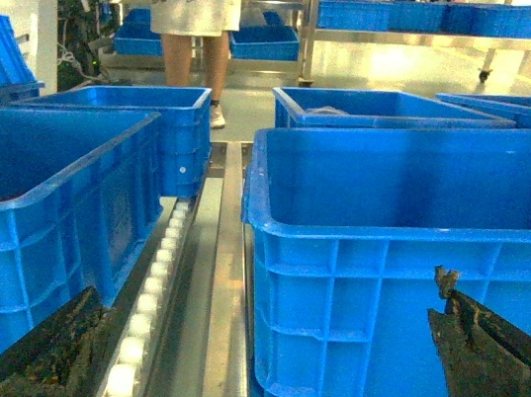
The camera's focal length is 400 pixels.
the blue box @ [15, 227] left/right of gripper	Left
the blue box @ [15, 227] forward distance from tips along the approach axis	5.2 inches
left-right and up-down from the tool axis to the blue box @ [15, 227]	5.8 inches left and 2.4 inches down
